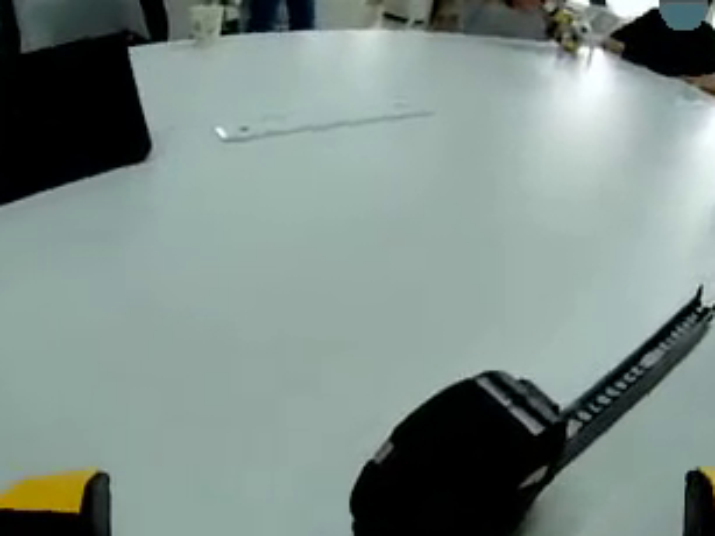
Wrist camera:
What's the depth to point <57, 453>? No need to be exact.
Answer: I'd estimate 21 centimeters.
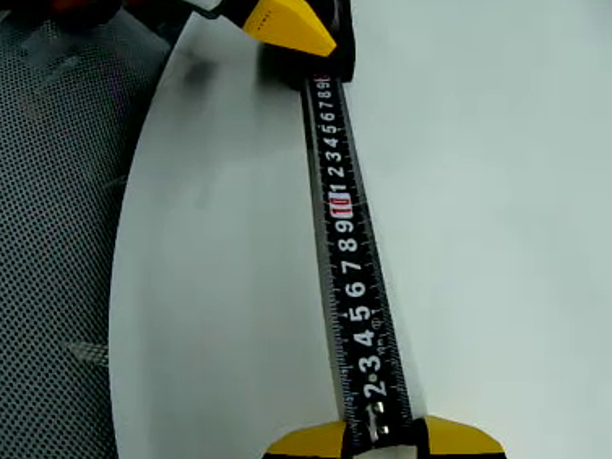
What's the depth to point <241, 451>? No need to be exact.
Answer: I'd estimate 12 centimeters.
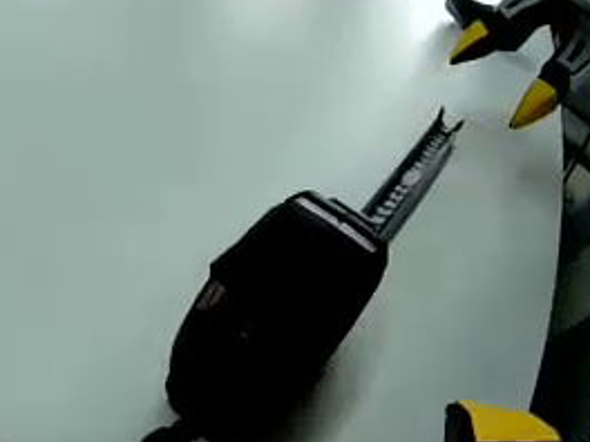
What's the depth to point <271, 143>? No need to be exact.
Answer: I'd estimate 32 centimeters.
